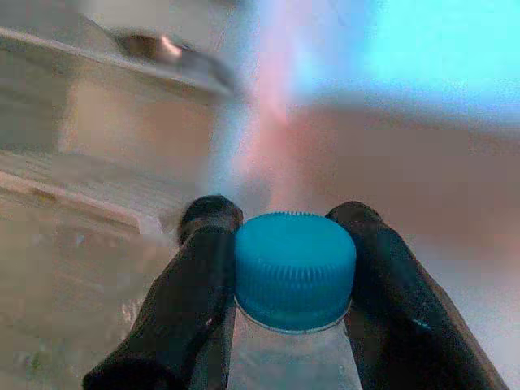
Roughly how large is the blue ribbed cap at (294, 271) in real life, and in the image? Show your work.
Real size ≈ 2.5 cm
Endpoints: (236, 271), (353, 271)
Apparent size = 353 - 236 = 117 px
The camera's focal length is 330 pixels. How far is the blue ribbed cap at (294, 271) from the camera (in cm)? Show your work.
Distance = focal length * real size / apparent size = 330 * 2.5 / 117 = 7.1 cm
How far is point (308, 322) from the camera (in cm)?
6.9
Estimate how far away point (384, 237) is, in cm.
7.3
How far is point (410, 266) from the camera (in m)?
0.066
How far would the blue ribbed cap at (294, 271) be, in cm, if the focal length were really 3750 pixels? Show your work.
Distance = focal length * real size / apparent size = 3750 * 2.5 / 117 = 80.1 cm
